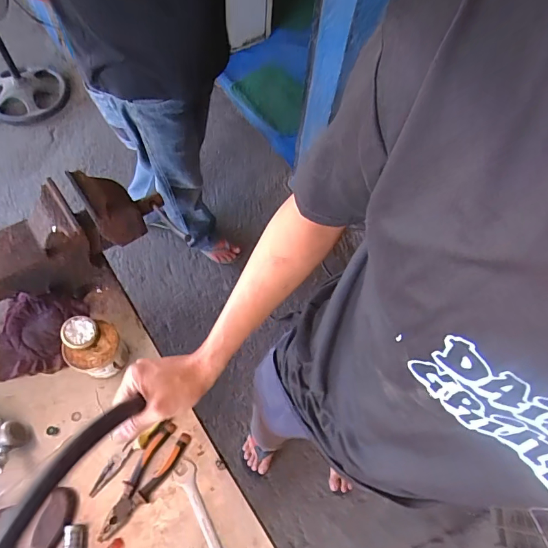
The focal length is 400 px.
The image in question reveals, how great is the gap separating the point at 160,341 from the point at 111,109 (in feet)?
3.155

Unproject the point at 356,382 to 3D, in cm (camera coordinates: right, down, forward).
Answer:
(8.6, 11.3, 42.0)

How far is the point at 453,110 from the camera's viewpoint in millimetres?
191

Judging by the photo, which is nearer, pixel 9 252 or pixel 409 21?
pixel 409 21

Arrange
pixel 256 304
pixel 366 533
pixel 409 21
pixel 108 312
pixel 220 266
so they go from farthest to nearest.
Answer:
1. pixel 220 266
2. pixel 366 533
3. pixel 108 312
4. pixel 256 304
5. pixel 409 21

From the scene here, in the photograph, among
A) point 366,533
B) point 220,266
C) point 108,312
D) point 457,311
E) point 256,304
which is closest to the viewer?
point 457,311

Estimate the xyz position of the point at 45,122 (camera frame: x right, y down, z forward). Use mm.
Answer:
(-1197, -793, 2119)

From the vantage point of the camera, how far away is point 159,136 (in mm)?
1039

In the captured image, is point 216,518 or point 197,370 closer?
point 197,370

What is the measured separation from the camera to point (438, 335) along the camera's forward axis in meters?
0.268

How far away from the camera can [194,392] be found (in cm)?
47.7

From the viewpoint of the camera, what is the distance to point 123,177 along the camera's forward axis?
6.577 feet

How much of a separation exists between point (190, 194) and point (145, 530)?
39.80 inches

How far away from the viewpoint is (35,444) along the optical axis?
0.718 meters

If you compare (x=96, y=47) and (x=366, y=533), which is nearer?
(x=96, y=47)

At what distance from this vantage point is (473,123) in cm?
18.9

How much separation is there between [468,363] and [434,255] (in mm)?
82

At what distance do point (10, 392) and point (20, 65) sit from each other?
2.323m

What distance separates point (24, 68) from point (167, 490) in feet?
8.413

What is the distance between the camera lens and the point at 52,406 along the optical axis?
2.428ft

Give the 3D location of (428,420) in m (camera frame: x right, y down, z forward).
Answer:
(0.131, 0.125, 0.344)

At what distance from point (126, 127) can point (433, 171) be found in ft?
3.256

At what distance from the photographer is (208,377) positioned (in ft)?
1.617
